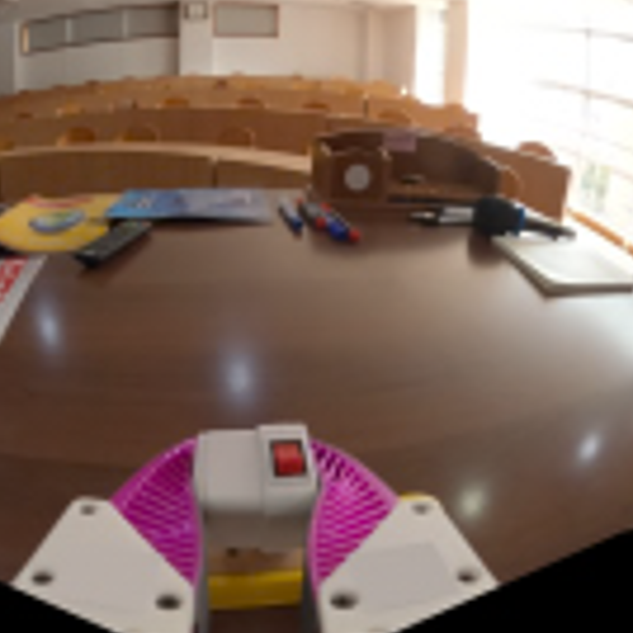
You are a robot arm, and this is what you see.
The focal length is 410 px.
| estimated 3D distance, the point at (63, 63) to the point at (54, 314) (cm) | 771 |
| the point at (125, 73) depth value (cm) | 572 |
| the point at (295, 153) to the point at (54, 314) depth separation (cm) | 261 |
| the point at (35, 451) to the point at (602, 276) dist (cm) | 79 |
| the point at (63, 63) depth (cm) | 523 |
| camera depth of the point at (602, 276) (cm) | 58 |
